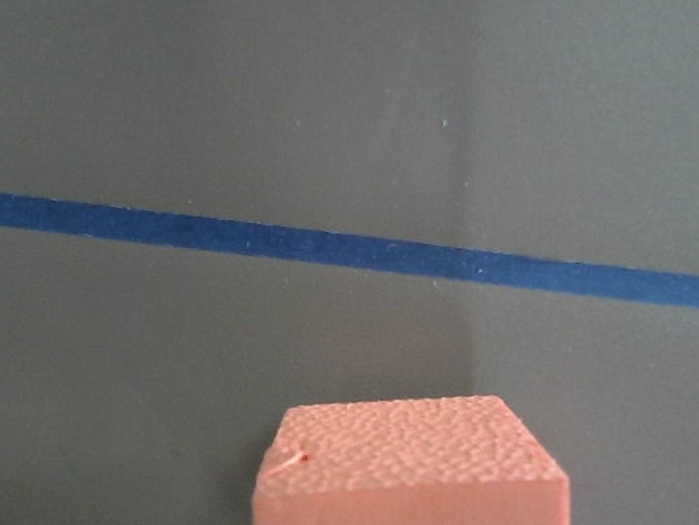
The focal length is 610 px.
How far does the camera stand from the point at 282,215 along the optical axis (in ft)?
0.684

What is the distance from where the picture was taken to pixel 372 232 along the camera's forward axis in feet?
0.684

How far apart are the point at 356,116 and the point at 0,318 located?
13.9 cm

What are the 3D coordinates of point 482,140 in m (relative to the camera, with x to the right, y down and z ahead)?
(0.045, -0.042, 0.208)

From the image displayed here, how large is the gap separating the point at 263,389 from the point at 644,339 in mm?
132

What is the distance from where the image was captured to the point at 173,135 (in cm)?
20.8

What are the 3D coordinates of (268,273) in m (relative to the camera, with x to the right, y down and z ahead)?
(-0.028, 0.004, 0.209)

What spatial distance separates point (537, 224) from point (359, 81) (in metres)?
0.078

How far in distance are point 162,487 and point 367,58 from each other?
161 mm

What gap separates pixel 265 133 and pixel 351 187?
3.4cm

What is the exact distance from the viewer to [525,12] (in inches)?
8.13

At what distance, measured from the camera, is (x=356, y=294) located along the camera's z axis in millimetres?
209

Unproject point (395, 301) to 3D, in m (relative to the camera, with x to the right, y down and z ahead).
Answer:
(0.016, 0.013, 0.209)

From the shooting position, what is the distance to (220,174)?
20.8cm

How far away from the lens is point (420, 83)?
8.17 inches

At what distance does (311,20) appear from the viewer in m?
0.207

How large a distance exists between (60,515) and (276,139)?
148mm

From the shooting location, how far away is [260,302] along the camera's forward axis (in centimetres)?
20.9
